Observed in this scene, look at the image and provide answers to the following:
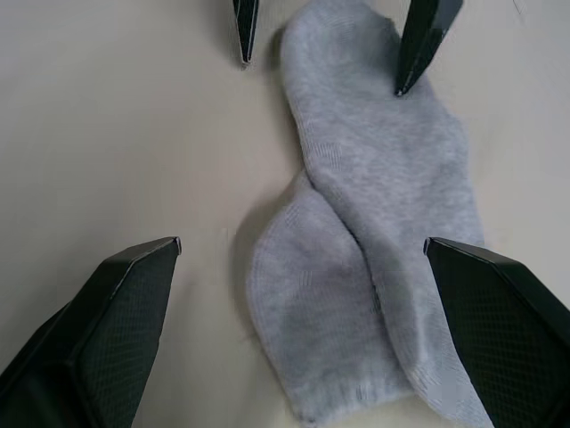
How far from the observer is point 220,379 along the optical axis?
10.8 cm

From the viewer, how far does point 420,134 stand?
0.16 meters

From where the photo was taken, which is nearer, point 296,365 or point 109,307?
point 109,307

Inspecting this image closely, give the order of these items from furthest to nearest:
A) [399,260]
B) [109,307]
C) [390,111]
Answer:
[390,111], [399,260], [109,307]

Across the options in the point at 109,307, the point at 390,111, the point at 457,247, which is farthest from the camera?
the point at 390,111

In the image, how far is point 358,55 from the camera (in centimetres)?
17.0

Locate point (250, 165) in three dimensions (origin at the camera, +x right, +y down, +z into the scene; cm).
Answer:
(-1.2, -1.9, 13.9)

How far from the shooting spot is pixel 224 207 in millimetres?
129

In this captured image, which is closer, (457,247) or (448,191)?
(457,247)

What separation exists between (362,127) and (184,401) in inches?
4.98

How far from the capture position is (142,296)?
7.6 centimetres

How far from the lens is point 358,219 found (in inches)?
4.97

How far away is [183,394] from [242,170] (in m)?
0.08

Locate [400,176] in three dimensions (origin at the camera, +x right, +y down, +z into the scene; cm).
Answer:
(5.2, -1.6, 15.1)

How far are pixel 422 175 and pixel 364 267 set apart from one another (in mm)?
59

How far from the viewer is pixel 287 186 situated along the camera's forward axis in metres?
0.14

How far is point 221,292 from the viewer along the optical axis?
0.12 metres

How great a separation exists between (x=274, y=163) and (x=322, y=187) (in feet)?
0.07

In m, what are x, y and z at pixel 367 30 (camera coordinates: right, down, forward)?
(0.044, -0.093, 0.174)

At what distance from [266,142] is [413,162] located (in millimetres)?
67

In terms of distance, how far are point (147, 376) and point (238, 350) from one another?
0.130 ft

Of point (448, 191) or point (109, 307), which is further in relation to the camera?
point (448, 191)

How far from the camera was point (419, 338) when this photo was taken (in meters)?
0.11
